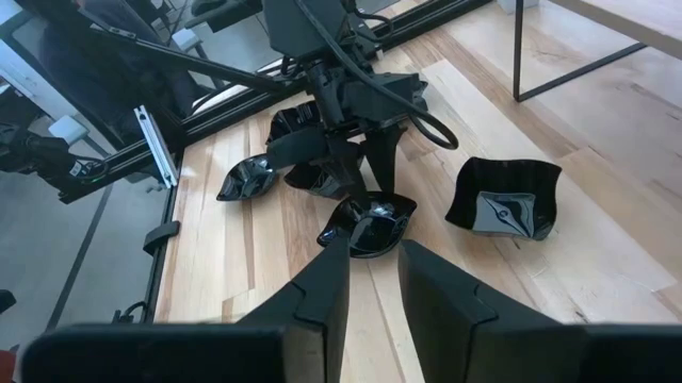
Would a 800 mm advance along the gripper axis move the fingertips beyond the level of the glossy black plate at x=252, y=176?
Yes.

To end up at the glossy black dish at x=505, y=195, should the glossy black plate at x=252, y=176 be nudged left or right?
right

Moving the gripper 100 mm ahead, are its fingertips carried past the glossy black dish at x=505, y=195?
No.

